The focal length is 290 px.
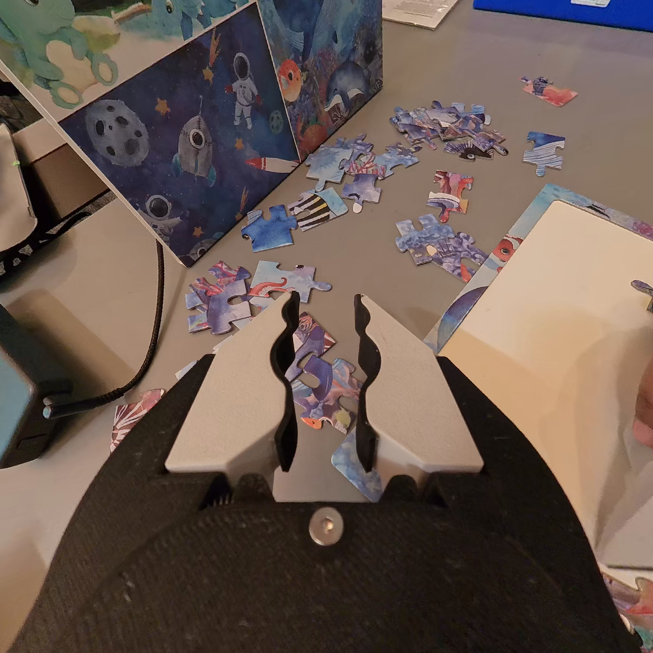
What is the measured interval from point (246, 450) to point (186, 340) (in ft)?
0.56

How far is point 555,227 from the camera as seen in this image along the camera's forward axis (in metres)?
0.24

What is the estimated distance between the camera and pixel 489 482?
60mm

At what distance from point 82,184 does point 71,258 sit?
0.09 metres

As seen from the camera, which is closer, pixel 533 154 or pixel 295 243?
pixel 295 243

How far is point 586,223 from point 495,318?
0.415 feet

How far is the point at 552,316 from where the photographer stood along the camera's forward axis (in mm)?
204

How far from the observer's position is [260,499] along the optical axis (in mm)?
57

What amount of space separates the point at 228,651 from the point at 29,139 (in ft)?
1.59

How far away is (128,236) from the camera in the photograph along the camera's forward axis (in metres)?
0.26

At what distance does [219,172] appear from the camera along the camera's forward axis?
0.22 m

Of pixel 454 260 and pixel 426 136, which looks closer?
pixel 454 260

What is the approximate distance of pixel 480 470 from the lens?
0.204ft

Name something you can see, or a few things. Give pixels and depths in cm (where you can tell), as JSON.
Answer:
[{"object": "tall puzzle box", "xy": [211, 132], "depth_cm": 20.6}, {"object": "tray", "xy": [547, 338], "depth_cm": 19.8}, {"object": "black cable", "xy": [155, 328]}]

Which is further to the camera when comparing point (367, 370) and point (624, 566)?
point (624, 566)

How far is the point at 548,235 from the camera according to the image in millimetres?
234

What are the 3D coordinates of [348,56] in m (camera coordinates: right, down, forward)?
(0.021, -0.251, 0.272)

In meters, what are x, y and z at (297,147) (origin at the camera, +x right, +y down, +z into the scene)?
(-0.027, -0.167, 0.274)
